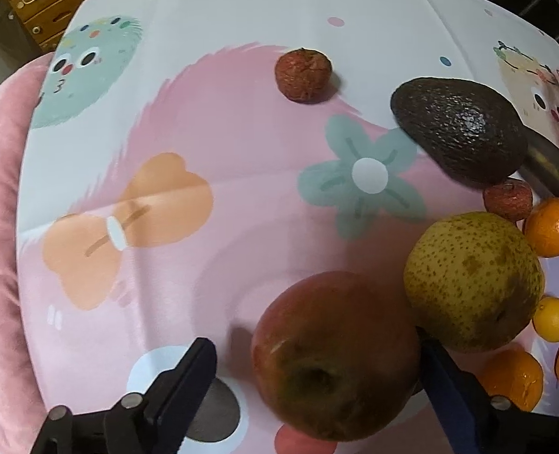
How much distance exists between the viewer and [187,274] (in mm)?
136

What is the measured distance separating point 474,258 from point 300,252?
80mm

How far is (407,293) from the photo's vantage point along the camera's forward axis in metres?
0.120

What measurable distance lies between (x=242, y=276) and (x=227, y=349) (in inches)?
1.43

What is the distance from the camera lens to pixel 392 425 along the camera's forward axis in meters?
0.124

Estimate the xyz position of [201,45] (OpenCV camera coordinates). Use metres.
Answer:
(-0.055, -0.124, 0.164)

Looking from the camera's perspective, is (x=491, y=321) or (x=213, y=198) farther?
(x=213, y=198)

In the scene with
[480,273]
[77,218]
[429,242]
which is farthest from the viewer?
[77,218]

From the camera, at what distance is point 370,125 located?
15.8cm

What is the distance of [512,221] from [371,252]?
0.323 feet

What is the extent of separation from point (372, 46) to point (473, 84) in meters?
0.085

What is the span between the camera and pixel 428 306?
0.346 feet

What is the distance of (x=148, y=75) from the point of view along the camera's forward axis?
0.519ft

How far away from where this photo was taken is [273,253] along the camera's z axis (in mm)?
140

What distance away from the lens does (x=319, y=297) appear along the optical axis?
0.090m

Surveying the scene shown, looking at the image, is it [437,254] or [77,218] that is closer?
[437,254]

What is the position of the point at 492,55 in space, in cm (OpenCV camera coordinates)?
(19.5, -17.8, 18.9)

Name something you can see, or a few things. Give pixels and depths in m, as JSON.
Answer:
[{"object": "red apple", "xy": [336, 356], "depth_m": 0.079}, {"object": "yellow pear", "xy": [472, 280], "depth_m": 0.089}, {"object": "avocado", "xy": [460, 127], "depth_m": 0.117}, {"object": "cartoon-print cloth", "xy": [173, 191], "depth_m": 0.144}]
